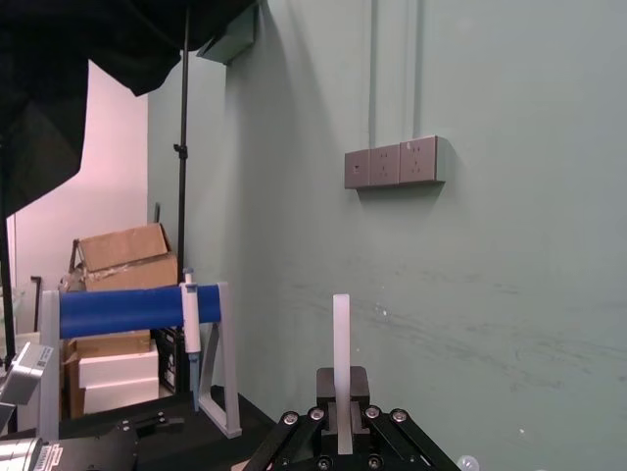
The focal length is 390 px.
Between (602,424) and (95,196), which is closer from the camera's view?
(602,424)

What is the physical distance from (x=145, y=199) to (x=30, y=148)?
1395 mm

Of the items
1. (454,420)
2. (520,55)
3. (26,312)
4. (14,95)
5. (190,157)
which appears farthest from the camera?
(26,312)

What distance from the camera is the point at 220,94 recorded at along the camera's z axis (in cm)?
157.1

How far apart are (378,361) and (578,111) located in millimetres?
630

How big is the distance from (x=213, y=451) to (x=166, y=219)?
5.811ft

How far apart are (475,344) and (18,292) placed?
2437 mm

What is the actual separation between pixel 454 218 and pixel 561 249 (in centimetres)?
19.7

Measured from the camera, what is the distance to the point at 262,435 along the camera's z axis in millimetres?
708

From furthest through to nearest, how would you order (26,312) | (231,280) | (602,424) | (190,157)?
(26,312), (190,157), (231,280), (602,424)

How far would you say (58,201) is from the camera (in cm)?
223.7

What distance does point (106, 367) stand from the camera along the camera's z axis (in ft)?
5.244

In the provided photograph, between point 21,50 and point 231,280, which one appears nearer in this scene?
point 21,50

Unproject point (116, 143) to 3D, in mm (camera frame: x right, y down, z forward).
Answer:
(-1248, -607, 2377)

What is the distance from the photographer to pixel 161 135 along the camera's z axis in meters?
2.264

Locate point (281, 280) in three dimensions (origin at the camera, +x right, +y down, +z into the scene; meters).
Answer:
(-0.114, 0.122, 1.230)

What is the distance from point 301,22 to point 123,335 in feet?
4.663

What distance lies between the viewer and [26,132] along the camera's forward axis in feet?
3.698

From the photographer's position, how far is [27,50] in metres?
1.122

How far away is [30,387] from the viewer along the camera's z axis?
1.130ft

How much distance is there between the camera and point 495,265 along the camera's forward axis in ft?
2.228

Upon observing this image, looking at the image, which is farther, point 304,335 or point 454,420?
point 304,335

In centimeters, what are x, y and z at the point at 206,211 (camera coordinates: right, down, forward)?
(-49.3, -13.4, 171.1)
